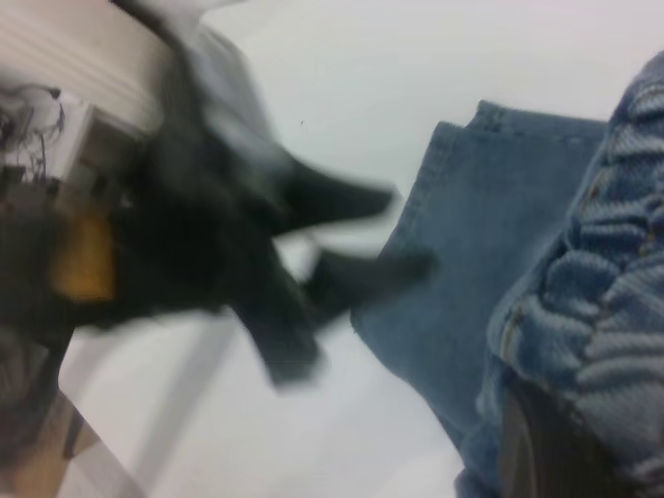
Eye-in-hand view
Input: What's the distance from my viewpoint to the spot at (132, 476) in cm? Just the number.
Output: 69.6
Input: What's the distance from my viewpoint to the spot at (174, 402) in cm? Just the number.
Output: 68.1
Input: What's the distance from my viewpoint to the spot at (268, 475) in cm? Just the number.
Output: 54.1
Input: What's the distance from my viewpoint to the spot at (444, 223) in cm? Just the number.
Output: 46.9
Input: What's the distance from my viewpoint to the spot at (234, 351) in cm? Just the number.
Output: 62.9
